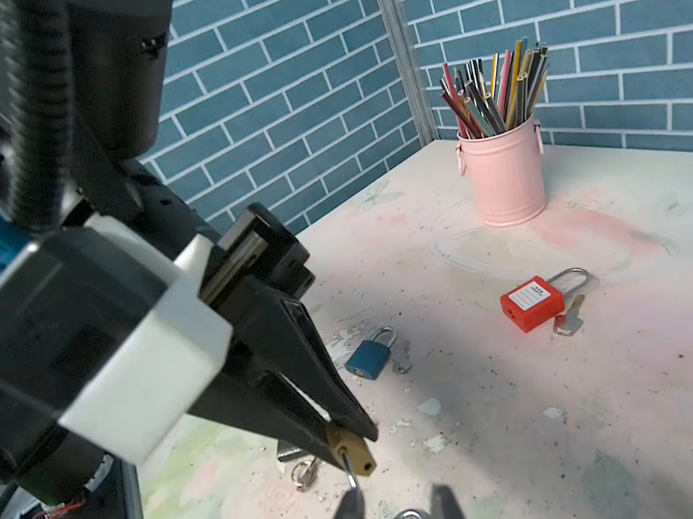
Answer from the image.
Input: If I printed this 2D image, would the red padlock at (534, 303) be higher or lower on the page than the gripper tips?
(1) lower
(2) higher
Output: (2)
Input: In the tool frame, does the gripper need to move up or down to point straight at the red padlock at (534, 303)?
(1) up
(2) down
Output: (2)
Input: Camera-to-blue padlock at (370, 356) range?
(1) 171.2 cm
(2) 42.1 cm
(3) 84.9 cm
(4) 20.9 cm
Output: (2)
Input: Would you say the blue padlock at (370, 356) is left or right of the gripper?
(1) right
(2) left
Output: (2)
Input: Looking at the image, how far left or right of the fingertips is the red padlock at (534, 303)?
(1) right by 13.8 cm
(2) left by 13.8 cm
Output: (1)
